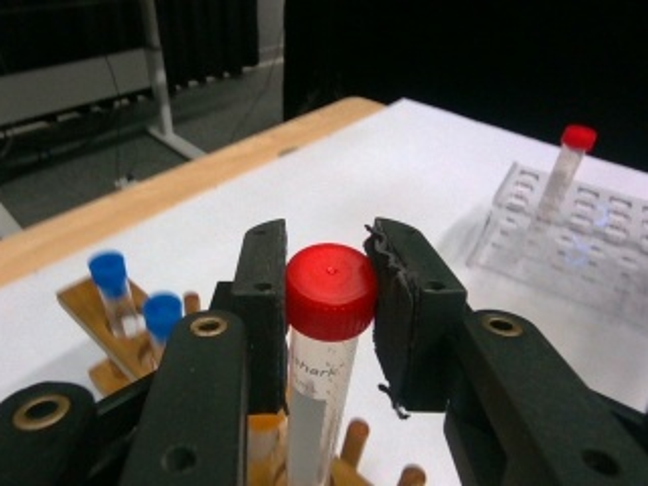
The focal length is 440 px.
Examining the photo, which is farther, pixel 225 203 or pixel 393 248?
pixel 225 203

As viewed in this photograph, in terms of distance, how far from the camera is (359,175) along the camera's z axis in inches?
20.90

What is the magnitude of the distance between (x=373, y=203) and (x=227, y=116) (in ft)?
6.071

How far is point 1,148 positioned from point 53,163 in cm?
23.3

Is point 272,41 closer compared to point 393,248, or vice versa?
point 393,248

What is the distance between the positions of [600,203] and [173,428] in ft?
1.364

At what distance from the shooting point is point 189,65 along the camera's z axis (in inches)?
91.39

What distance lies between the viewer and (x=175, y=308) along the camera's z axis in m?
0.183

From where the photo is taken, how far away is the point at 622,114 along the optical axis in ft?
3.309

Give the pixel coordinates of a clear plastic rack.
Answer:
(610, 244)

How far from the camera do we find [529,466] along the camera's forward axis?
52 millimetres

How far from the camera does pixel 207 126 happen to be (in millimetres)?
2058

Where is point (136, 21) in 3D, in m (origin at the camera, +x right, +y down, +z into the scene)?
(-0.858, -1.016, 1.939)

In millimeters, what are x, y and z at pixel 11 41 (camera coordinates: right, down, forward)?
(-1208, -780, 1592)

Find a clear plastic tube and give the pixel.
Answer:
(318, 391)

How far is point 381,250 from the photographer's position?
91 millimetres

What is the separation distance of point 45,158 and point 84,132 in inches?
10.34

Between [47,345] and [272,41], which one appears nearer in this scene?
[47,345]

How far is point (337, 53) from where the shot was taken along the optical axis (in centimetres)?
155.8
